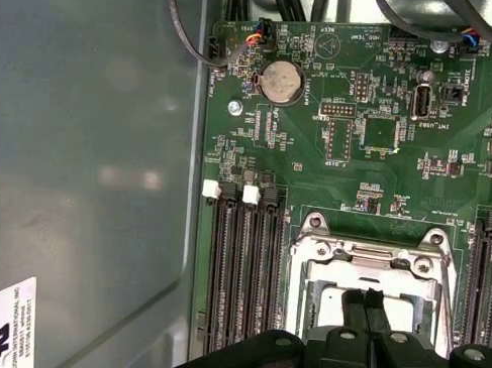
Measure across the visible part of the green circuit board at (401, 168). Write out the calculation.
Real size ≈ 9.4 cm
Opposite edges: (398, 242), (408, 38)
Apparent size = √((408 − 398)² + (242 − 38)²) = 204 px
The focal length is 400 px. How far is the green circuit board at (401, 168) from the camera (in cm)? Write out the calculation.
Depth = focal length × real size / apparent size = 400 × 9.4 / 204 = 18.4 cm
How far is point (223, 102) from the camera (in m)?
0.206
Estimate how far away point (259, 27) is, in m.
0.181
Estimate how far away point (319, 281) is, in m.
0.191
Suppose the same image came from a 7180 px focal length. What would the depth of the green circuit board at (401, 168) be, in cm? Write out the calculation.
Depth = focal length × real size / apparent size = 7180 × 9.4 / 204 = 330.8 cm
